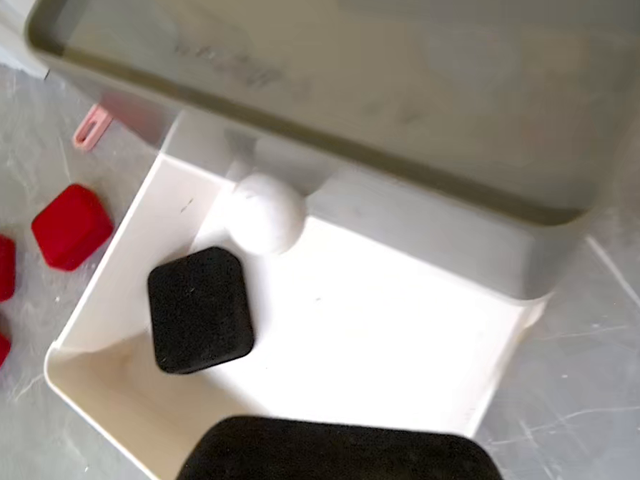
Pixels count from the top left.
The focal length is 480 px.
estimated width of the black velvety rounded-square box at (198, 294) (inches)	2.2
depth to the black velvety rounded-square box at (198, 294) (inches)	10.6
